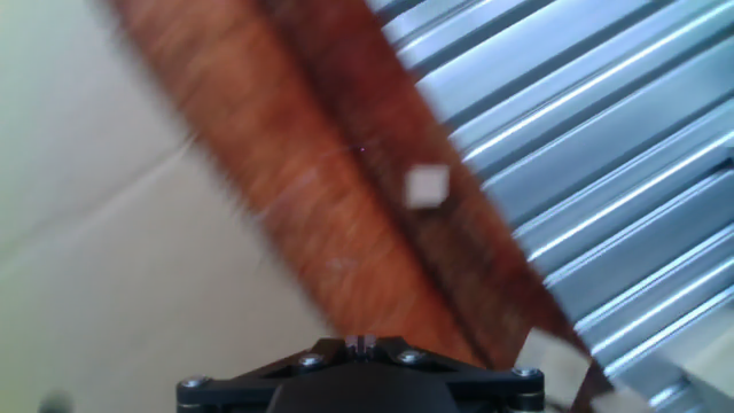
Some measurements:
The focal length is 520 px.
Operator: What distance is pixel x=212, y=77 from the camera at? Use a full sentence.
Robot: Measured from the camera, pixel x=212, y=77 is 0.316 metres away.
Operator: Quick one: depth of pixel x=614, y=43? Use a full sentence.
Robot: Relative to the camera, pixel x=614, y=43 sits at a depth of 0.342 metres.
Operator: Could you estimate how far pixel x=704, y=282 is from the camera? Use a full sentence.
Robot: The estimated depth of pixel x=704, y=282 from the camera is 0.362 metres.
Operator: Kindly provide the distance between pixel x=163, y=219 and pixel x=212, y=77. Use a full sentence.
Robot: Measured in 3D, the distance from pixel x=163, y=219 to pixel x=212, y=77 is 0.091 metres.
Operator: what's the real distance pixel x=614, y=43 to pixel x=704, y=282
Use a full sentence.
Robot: The 3D distance between pixel x=614, y=43 and pixel x=704, y=282 comes to 0.178 metres.
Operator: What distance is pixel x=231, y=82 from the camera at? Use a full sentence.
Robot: Pixel x=231, y=82 appears at a camera distance of 0.317 metres.
